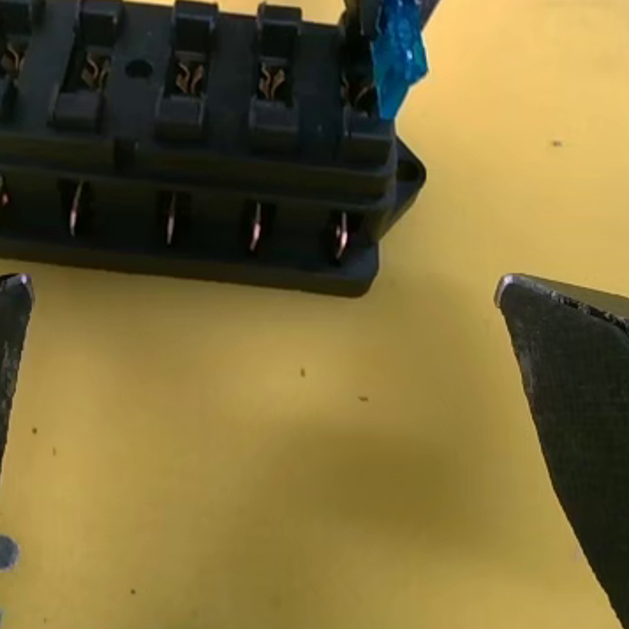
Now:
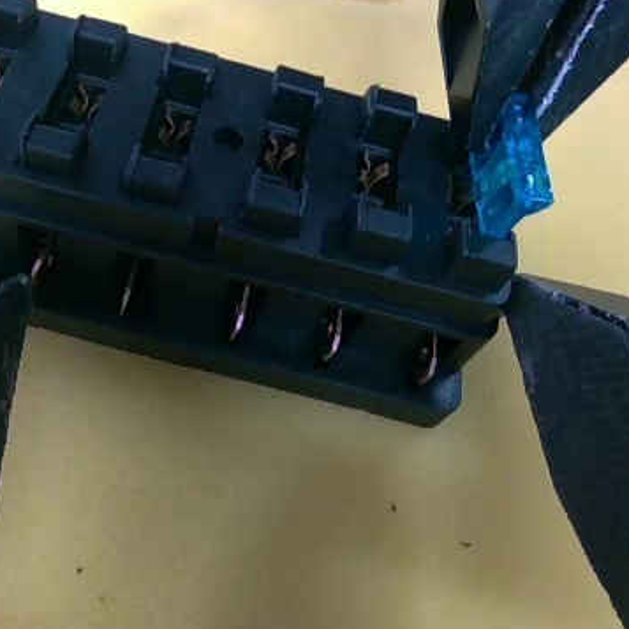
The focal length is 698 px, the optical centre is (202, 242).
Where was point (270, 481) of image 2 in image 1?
[217, 357]
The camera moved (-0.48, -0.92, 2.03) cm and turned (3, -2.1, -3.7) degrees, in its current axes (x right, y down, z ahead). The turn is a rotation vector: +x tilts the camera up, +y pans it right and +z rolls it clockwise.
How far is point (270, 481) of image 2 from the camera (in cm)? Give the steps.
Match in image 1: (217, 357)
Lens distortion: small
Without the rotation = (217, 357) rotated by (-3, 2.1, 3.7) degrees = (234, 397)
Shift in y = 397 − 481 = -84 px
Pixels from centre = 397 − 242 = 155 px
Depth = (focal length × move down − pixels from centre × move ahead) / shift = (698 × (-0.92) − 155 × 2.03) / (-84) = (-642.16 − 314.65) / (-84) = -956.81 / (-84) = 11.4 cm
